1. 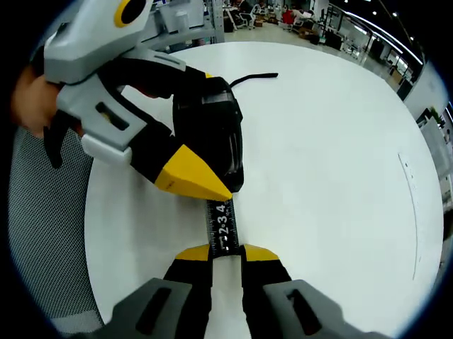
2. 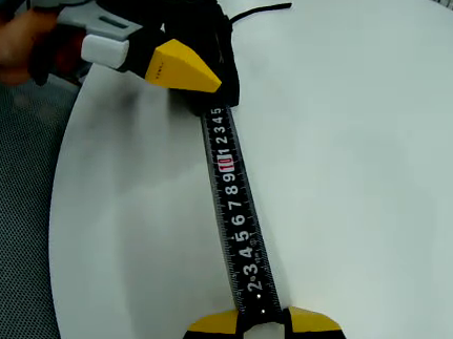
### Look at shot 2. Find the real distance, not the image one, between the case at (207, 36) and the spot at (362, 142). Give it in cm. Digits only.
13.5

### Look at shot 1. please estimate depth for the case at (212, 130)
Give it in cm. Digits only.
8.6

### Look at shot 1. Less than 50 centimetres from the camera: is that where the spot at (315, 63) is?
Yep.

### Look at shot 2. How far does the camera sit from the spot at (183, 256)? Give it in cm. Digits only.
13.6

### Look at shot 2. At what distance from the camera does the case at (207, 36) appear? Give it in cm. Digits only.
13.0

